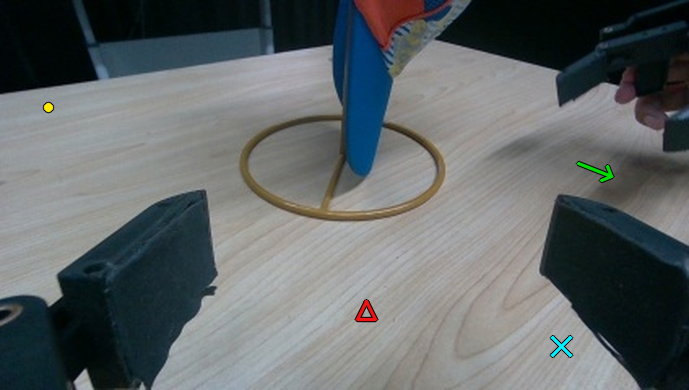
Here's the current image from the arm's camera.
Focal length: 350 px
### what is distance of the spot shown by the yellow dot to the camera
343 mm

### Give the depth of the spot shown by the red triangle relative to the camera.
164 mm

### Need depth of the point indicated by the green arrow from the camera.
276 mm

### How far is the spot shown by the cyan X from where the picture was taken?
152 mm

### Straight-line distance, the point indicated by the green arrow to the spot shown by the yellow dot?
512 mm

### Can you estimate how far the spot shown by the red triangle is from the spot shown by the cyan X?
86 mm

